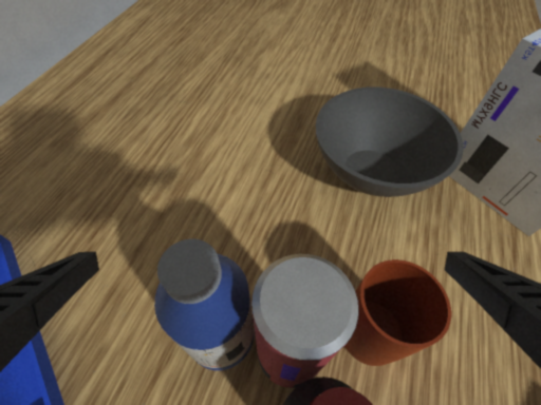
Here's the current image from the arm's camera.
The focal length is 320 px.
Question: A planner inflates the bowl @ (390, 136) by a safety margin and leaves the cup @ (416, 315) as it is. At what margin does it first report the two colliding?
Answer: 0.08 metres

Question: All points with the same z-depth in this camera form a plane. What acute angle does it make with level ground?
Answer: 35 degrees

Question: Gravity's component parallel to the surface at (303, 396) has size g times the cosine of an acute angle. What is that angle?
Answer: 21 degrees

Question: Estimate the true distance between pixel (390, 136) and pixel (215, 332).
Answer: 0.31 metres

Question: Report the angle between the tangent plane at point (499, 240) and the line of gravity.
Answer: 90 degrees

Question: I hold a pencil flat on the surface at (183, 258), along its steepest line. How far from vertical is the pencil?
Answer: 90 degrees

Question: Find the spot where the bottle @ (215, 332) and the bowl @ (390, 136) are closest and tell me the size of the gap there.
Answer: 0.14 metres

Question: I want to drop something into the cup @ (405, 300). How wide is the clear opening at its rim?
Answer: 0.05 metres

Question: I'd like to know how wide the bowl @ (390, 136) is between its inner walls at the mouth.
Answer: 0.14 metres

